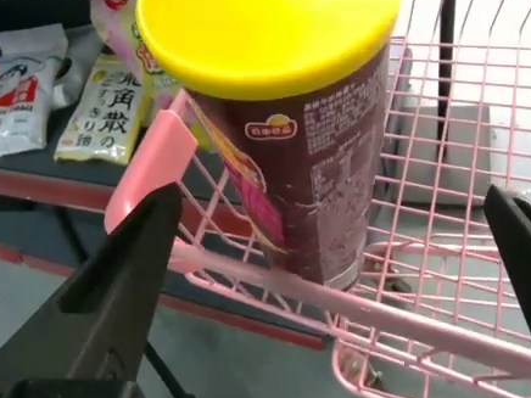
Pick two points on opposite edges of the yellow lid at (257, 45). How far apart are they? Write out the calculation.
True size ≈ 5.8 cm
Edge pixels: (147, 45), (383, 45)
Size in the image = 383 - 147 = 236 px
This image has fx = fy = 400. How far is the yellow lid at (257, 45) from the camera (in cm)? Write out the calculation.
Depth = focal length * true size / size in the image = 400 * 5.8 / 236 = 9.8 cm
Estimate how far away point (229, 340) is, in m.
0.880
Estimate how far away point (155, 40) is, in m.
0.099
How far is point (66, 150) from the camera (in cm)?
53.8
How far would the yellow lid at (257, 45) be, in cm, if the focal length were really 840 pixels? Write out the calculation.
Depth = focal length * true size / size in the image = 840 * 5.8 / 236 = 20.6 cm
